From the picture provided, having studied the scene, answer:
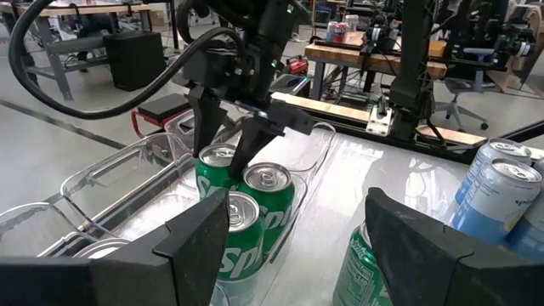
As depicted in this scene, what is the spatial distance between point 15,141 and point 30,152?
271mm

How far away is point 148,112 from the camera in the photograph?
6.452 ft

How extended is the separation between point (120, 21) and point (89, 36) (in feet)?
1.414

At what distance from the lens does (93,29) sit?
11.022 ft

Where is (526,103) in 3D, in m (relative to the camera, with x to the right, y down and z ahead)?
(3.100, -0.637, 3.341)

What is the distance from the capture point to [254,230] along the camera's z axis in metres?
0.254

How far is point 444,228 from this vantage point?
72 mm

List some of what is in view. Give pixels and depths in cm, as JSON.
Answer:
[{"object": "lone green can", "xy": [361, 268], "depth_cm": 24.6}]

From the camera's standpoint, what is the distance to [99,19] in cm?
338.7

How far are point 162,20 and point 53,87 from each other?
7.074 ft

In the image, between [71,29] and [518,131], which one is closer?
[518,131]

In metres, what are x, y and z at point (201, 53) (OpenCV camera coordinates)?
(-0.070, -0.098, 0.263)

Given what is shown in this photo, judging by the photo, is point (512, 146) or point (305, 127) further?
point (512, 146)

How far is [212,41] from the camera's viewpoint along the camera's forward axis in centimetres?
25.5

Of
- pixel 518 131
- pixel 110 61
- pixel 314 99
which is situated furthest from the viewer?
pixel 110 61

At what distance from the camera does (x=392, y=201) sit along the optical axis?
9.4 cm

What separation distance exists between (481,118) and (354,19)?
1862 millimetres

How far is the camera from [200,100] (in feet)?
1.033
